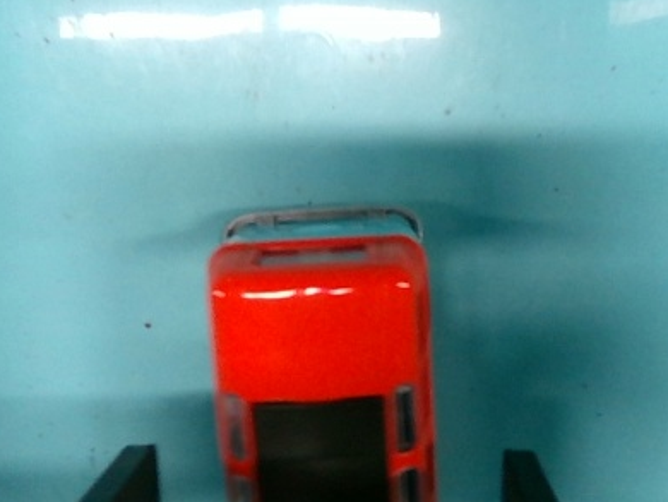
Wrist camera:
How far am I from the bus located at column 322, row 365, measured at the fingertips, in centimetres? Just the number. 4.3
